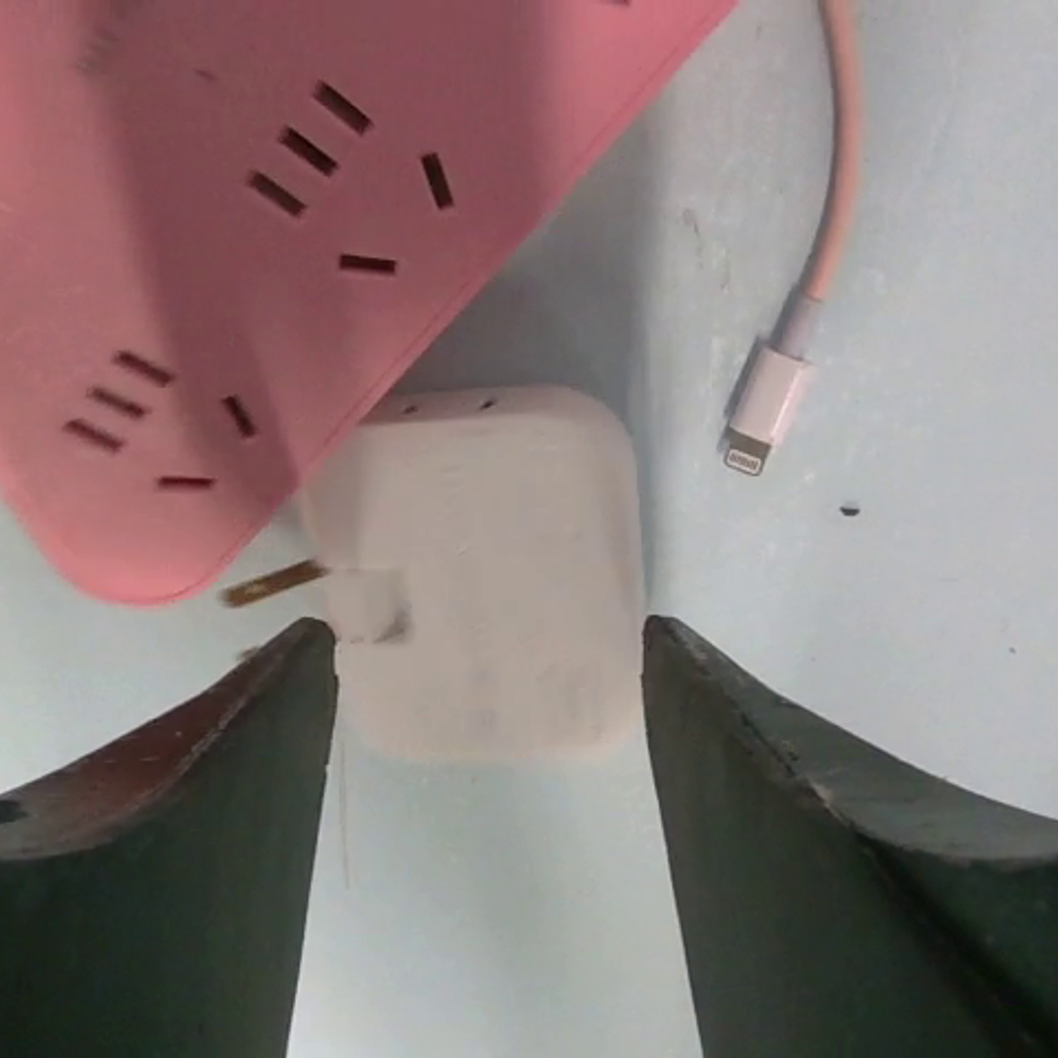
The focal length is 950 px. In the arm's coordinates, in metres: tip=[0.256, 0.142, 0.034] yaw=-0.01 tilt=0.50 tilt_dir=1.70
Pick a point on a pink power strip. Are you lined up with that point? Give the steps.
Pink power strip: pixel (162, 208)
Spot straight below the gripper: (491, 615)
Offset right in the image ~ -0.039 m
Offset up in the image ~ 0.066 m
Image right, in the arm's axes = (cos(yaw), sin(yaw)) = (cos(-0.01), sin(-0.01)) = (1.000, -0.010)
Image up, in the arm's axes = (-sin(yaw), cos(yaw)) = (0.010, 1.000)
Move = offset right * image right + offset up * image up = -0.039 * (1.000, -0.010) + 0.066 * (0.010, 1.000) = (-0.038, 0.066) m
New position = tip + move = (0.256, 0.142) + (-0.038, 0.066) = (0.218, 0.208) m
Distance to move = sqrt((-0.038)**2 + 0.066**2) = 0.076 m
Lined up (within 0.02 m)? 0.076 >= 0.02, so no
